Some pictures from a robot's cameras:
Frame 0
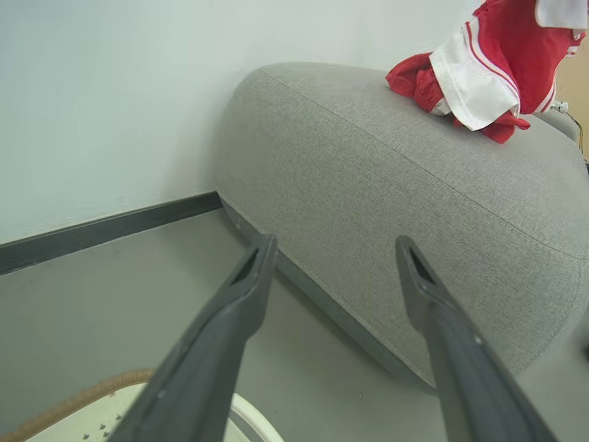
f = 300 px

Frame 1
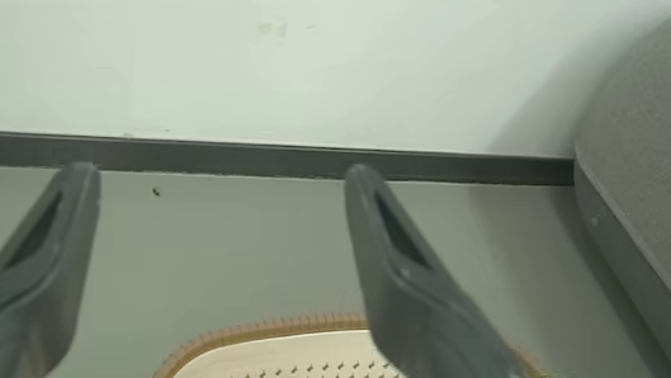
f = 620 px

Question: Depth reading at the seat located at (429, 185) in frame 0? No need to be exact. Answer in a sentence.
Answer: I'd estimate 307 mm.

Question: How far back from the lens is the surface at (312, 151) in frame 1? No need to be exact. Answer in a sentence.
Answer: Its depth is about 759 mm.

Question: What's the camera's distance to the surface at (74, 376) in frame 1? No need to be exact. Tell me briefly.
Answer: Close to 523 mm.

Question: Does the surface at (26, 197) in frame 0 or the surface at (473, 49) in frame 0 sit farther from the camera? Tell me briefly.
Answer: Probably the surface at (26, 197) in frame 0.

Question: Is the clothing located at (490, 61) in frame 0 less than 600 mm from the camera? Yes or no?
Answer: Yes.

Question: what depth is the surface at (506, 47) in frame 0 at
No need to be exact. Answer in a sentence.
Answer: I'd say 326 mm.

